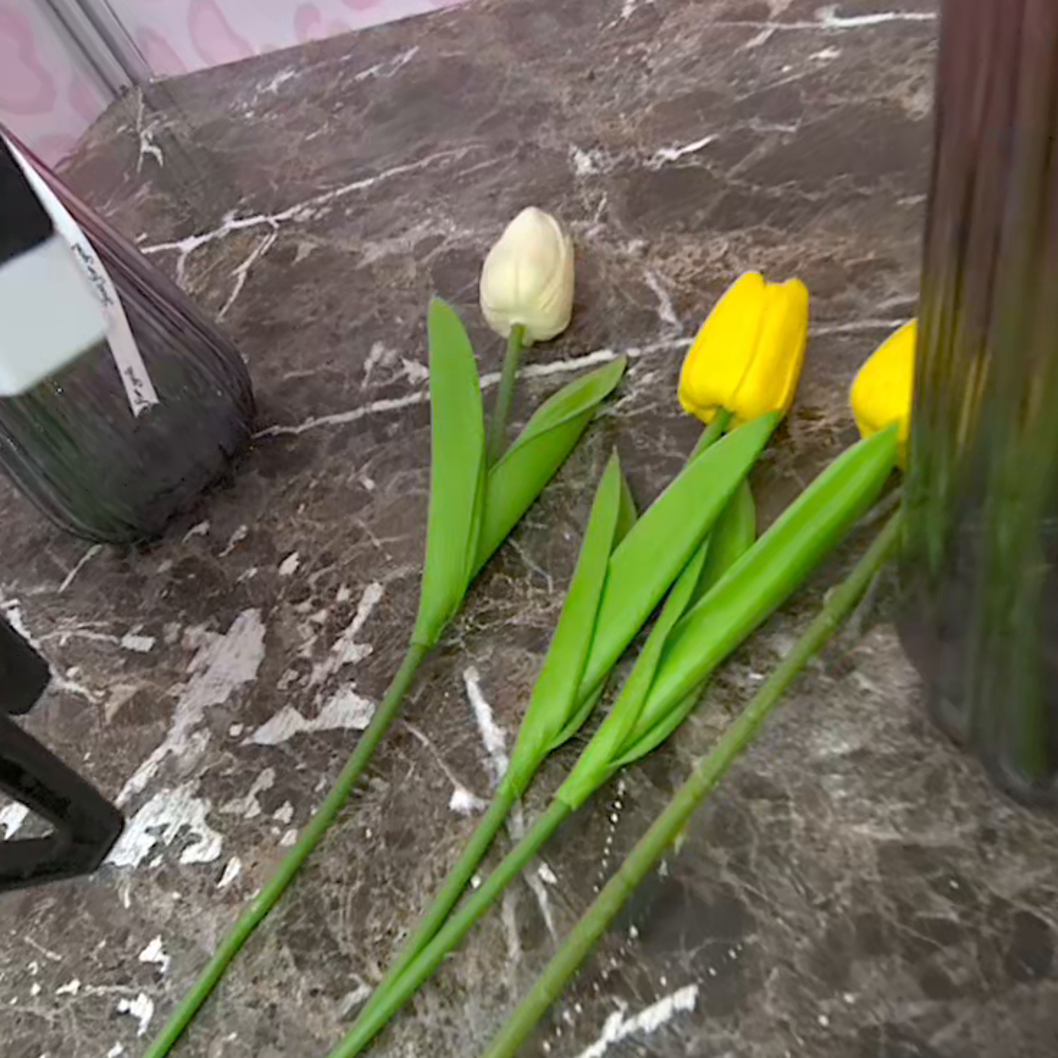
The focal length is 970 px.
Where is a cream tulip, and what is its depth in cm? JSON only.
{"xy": [529, 274], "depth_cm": 35.4}
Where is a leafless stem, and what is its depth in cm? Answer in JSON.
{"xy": [599, 904], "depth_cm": 22.9}
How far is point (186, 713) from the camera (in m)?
0.343
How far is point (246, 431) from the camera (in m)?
0.414
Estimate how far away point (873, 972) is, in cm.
20.9
